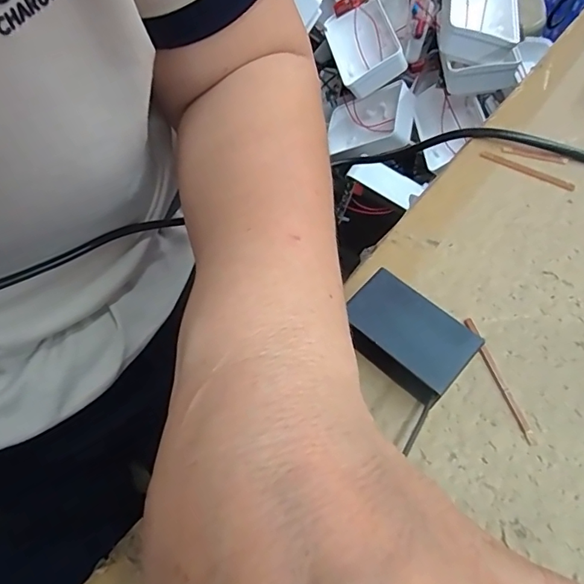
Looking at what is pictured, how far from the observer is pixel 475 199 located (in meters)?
0.228

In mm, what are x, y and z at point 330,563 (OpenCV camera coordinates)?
(7, 46, 81)

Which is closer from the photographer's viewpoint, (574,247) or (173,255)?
(574,247)

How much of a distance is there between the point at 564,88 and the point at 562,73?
0.013 m

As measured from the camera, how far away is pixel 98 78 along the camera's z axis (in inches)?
6.78

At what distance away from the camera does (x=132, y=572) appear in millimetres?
150

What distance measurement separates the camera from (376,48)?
43.0cm

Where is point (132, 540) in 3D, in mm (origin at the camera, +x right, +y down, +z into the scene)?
(-53, 82, 156)

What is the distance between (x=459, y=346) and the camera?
6.72 inches

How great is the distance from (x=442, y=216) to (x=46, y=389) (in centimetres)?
23.2

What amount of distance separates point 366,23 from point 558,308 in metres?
0.345

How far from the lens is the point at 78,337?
27.7 cm

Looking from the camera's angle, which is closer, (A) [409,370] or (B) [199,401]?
(B) [199,401]

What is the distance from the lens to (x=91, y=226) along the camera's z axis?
21.8 centimetres

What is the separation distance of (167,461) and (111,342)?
19.6cm

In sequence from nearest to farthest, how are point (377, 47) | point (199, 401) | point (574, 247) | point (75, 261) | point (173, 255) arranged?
point (199, 401)
point (574, 247)
point (75, 261)
point (173, 255)
point (377, 47)

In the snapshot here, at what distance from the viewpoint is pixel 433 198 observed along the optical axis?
23.1cm

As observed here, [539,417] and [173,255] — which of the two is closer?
[539,417]

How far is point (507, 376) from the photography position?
0.183 metres

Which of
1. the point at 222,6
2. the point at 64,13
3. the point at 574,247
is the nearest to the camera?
the point at 64,13

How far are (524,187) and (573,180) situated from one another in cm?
2.6

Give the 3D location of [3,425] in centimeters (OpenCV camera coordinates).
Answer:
(-16.2, 7.5, 26.5)

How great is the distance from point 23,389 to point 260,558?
0.228 m
